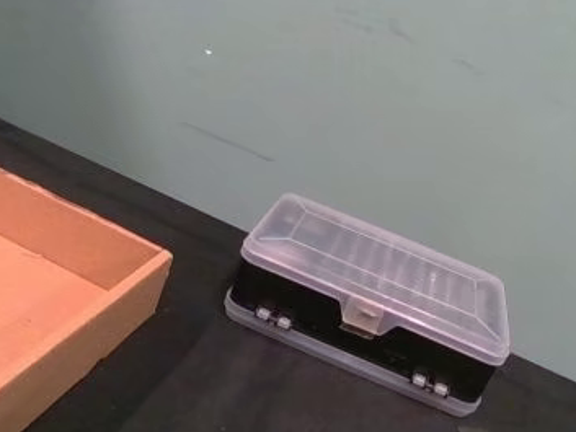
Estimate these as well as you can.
The maximum extent of the plastic case is roughly 152 mm.
